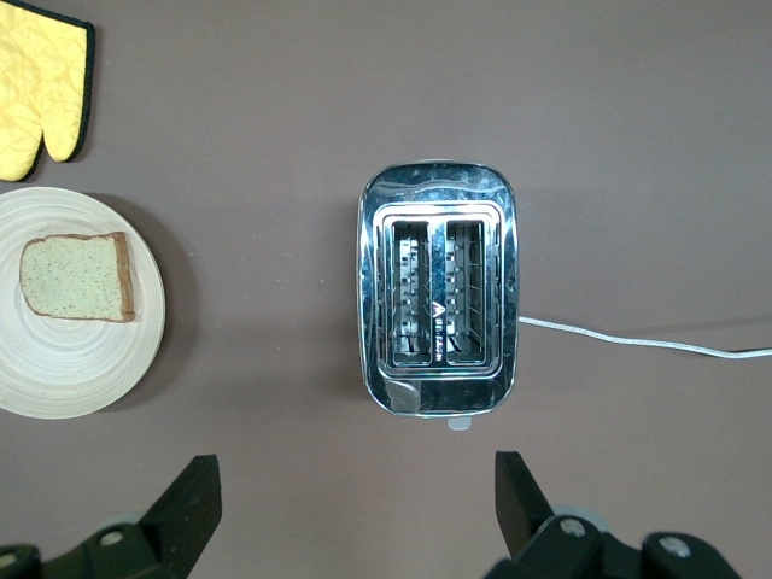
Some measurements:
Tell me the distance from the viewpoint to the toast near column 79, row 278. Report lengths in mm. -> Around 597 mm.
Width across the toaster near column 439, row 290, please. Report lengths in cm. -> Around 15.6 cm.
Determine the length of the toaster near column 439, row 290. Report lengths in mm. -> Around 247 mm.
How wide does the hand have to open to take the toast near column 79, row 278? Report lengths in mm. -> Around 110 mm.
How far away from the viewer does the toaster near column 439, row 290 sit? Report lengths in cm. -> Around 44.8 cm.
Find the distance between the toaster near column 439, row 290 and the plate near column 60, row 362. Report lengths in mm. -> Around 535 mm.
